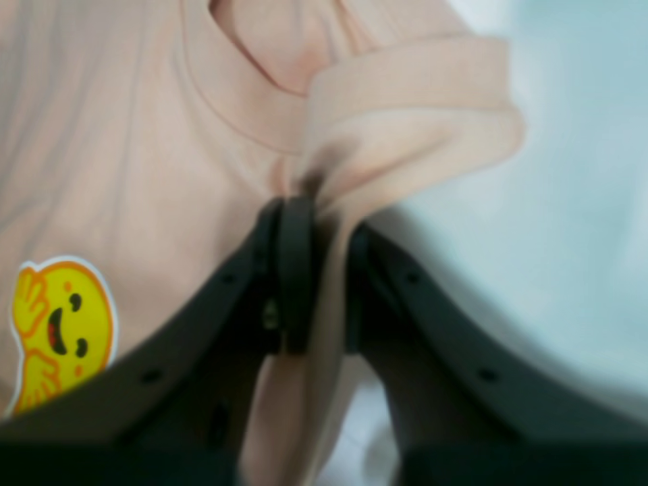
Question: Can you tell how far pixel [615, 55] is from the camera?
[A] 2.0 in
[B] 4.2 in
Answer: [B]

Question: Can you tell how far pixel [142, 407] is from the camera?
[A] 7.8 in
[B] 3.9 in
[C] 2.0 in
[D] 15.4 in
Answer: [C]

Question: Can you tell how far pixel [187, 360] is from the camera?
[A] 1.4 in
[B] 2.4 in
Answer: [B]

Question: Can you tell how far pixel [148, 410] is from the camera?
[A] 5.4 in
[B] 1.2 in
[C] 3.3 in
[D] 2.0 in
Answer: [D]

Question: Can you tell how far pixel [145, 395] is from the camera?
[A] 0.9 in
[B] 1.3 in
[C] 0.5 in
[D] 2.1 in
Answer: [D]

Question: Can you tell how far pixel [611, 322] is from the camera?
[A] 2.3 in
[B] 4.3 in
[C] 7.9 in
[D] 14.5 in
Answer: [B]

